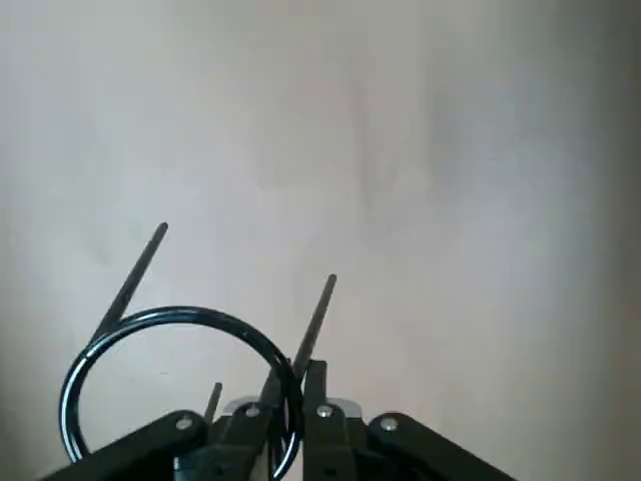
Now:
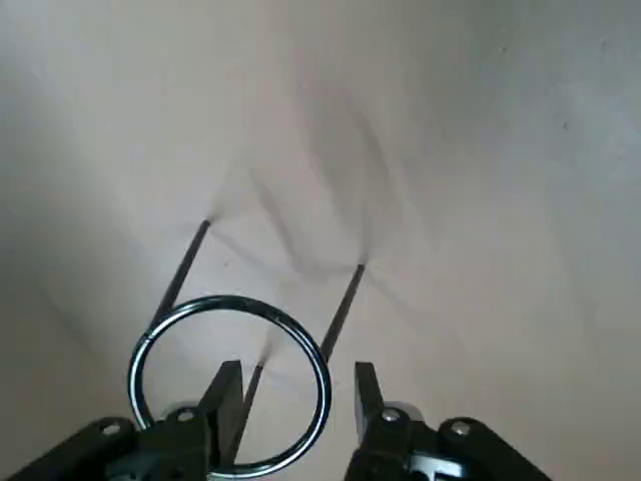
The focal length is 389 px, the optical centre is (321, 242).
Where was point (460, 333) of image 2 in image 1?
[260, 364]
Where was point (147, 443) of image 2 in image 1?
on the gripper
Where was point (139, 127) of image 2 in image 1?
[46, 135]
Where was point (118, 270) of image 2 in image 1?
[0, 237]
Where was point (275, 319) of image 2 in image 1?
moved
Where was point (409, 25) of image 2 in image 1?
[273, 131]
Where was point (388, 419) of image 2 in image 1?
on the gripper
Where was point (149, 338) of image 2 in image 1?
moved
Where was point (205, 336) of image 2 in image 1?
[61, 309]
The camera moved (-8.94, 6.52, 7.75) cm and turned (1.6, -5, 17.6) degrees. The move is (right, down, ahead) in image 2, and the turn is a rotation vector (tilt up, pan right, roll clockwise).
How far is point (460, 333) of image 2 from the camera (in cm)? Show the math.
In image 1: (260, 364)
Lens distortion: small
With the camera's turn undone = (260, 364) rotated by (-1.6, 5, -17.6) degrees = (335, 383)
Shift in x = 335 - 460 = -125 px
Pixels from centre = 335 - 321 = 14 px
Depth = (focal length · move right - pixels from centre · move ahead) / shift = (389 · (-8.94) - 14 · 7.75) / (-125) = (-3477.66 - 108.5) / (-125) = -3586.16 / (-125) = 28.7 cm
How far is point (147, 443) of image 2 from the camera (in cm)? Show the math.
In image 1: it moves with the camera, so can't triangulate
Depth ≈ 9.9 cm
